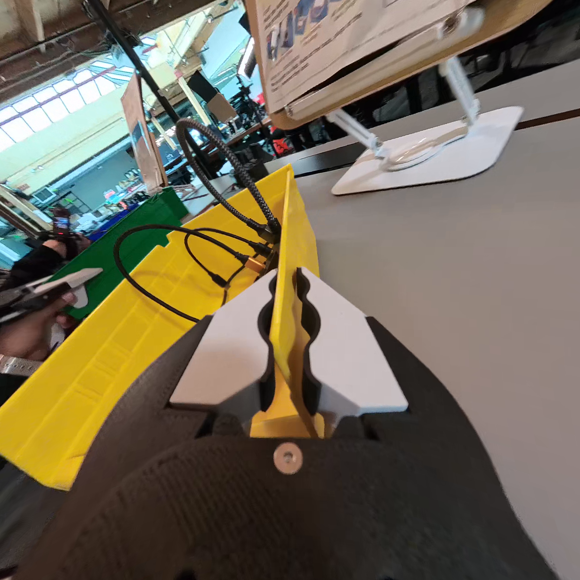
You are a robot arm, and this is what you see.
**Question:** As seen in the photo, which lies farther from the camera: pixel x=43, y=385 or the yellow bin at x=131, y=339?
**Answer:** That would be the yellow bin at x=131, y=339.

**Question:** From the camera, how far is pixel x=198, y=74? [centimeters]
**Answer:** Somewhere near 219.9 cm.

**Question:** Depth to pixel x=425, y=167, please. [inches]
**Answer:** It's roughly 12.9 in from the lens.

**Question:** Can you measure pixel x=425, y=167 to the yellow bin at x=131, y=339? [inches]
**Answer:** Best guess: 16.3 in.

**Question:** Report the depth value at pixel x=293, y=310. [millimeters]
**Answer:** Roughly 130 mm from the viewpoint.

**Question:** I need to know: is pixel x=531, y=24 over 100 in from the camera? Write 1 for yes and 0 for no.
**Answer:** 0

